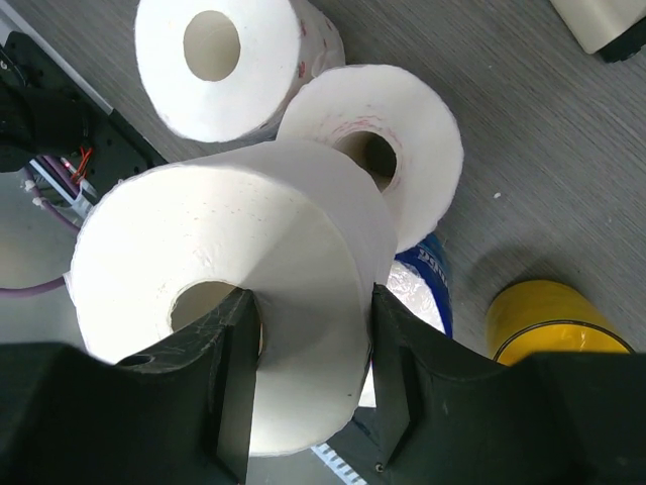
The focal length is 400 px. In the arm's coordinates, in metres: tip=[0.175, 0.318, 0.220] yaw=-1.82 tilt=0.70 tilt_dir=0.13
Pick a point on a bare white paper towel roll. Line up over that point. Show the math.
Bare white paper towel roll: pixel (279, 219)
Spot straight below the gripper: (317, 289)
Offset right in the picture ≈ -0.002 m
Offset up in the picture ≈ 0.032 m
Picture right, in the arm's axes = (cos(yaw), sin(yaw)) = (cos(-1.82), sin(-1.82)) = (-0.247, -0.969)
Picture up, in the arm's axes = (-sin(yaw), cos(yaw)) = (0.969, -0.247)
Move = offset right * picture right + offset up * picture up = -0.002 * (-0.247, -0.969) + 0.032 * (0.969, -0.247) = (0.032, -0.006) m
Goal = tip + move = (0.175, 0.318) + (0.032, -0.006) = (0.207, 0.312) m
Length of the move = sqrt(0.032^2 + (-0.006)^2) = 0.033 m
Lined up to begin with (within 0.02 m)? 0.033 >= 0.02, so no
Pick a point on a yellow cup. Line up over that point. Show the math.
Yellow cup: pixel (539, 315)
Spot straight below the gripper: (317, 289)
Offset right in the picture ≈ 0.108 m
Offset up in the picture ≈ -0.052 m
Picture right, in the arm's axes = (cos(yaw), sin(yaw)) = (cos(-1.82), sin(-1.82)) = (-0.247, -0.969)
Picture up, in the arm's axes = (-sin(yaw), cos(yaw)) = (0.969, -0.247)
Move = offset right * picture right + offset up * picture up = 0.108 * (-0.247, -0.969) + (-0.052) * (0.969, -0.247) = (-0.077, -0.092) m
Goal = tip + move = (0.175, 0.318) + (-0.077, -0.092) = (0.098, 0.226) m
Length of the move = sqrt((-0.077)^2 + (-0.092)^2) = 0.120 m
Lined up to begin with (within 0.02 m)? 0.120 >= 0.02, so no
